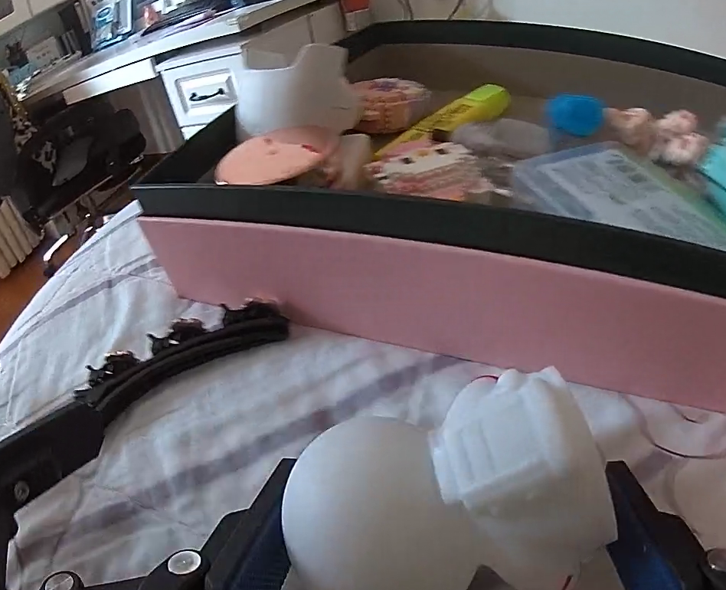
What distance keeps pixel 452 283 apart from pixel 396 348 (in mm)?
39

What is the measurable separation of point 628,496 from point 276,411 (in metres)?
0.108

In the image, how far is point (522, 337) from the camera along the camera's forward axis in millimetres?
131

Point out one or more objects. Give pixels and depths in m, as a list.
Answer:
- white figurine [459, 512]: 0.076 m
- pink box [536, 304]: 0.120 m

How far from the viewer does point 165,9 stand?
4.819 feet

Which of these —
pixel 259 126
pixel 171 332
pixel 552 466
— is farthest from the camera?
pixel 259 126

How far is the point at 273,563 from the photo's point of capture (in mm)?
81

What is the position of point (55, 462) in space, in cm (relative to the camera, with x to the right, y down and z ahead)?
(-9.0, 4.3, 10.8)

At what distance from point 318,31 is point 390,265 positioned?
1206 millimetres

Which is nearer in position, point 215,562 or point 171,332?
point 215,562

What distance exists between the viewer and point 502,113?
27.7cm

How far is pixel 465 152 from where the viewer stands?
7.45 inches

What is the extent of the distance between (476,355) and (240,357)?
0.085 metres

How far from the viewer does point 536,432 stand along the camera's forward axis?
71 mm

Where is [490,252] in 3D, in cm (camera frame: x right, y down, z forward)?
(3.2, -1.1, 11.7)

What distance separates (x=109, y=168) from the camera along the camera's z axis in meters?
1.516

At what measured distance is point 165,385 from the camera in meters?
0.166

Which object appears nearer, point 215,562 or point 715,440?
point 215,562
